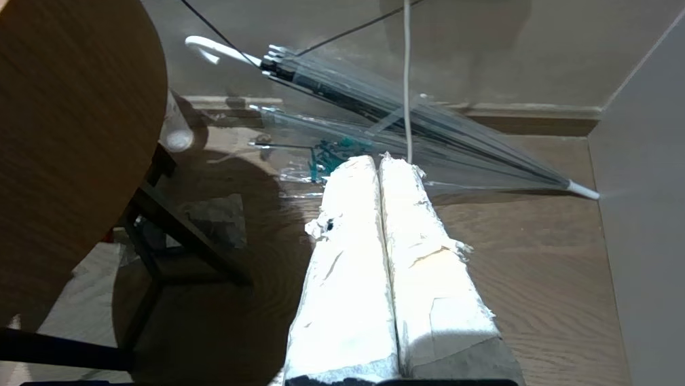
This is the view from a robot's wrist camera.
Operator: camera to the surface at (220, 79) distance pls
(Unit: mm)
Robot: 753 mm.
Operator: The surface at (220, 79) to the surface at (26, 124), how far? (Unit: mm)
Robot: 546 mm.
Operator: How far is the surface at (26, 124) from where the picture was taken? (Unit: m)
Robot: 0.232 m.
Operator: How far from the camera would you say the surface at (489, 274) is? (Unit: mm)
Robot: 732 mm.
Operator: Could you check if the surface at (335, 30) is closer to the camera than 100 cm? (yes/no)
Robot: Yes.
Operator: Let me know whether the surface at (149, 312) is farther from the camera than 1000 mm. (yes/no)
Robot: No.
